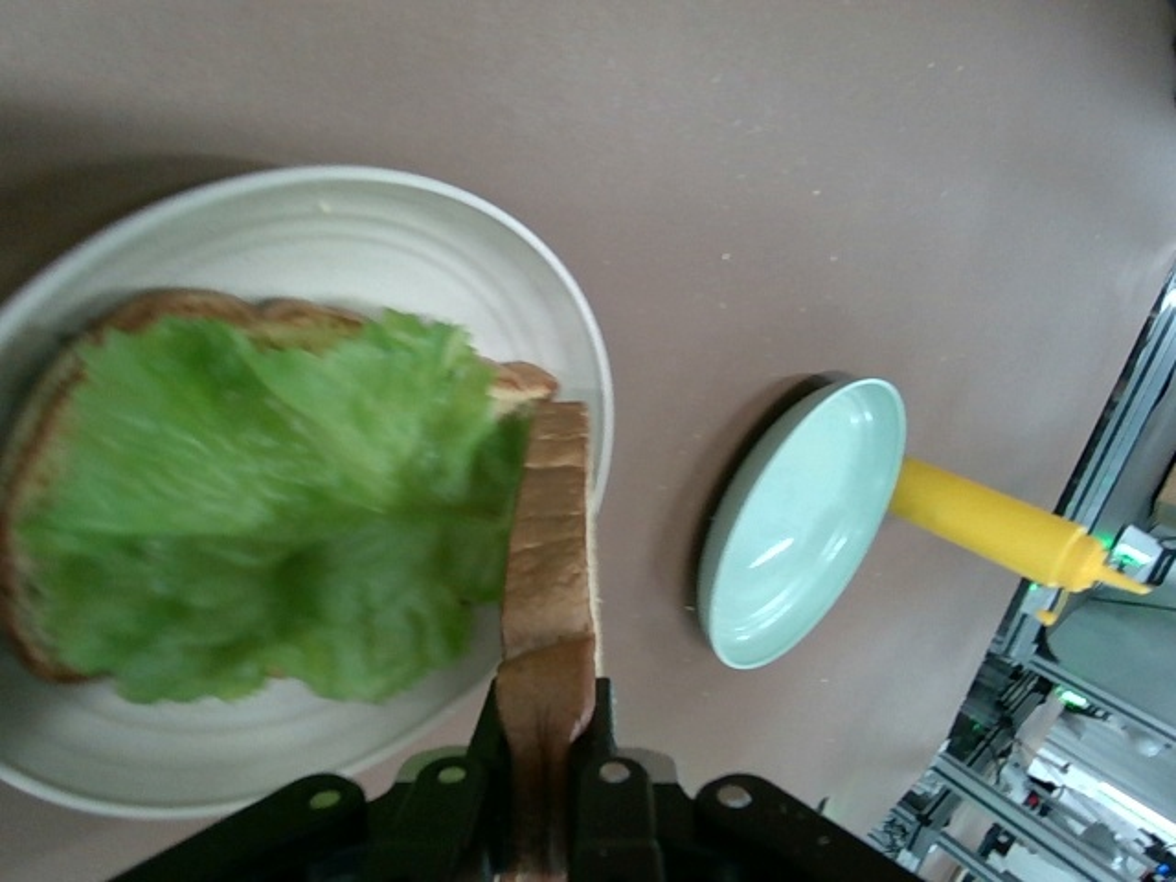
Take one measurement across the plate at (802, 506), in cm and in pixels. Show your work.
True span ≈ 19.6 cm
Edge pixels: (719, 655), (876, 379)
Span in the image = √((876 − 719)² + (655 − 379)²) = 318 px
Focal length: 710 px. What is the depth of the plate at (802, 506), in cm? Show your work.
Depth = focal length × true span / span in the image = 710 × 19.6 / 318 = 43.8 cm
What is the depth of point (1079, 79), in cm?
53.1
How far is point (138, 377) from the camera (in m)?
0.157
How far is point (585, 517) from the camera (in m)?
0.169
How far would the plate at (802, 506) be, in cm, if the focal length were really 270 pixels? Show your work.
Depth = focal length × true span / span in the image = 270 × 19.6 / 318 = 16.6 cm
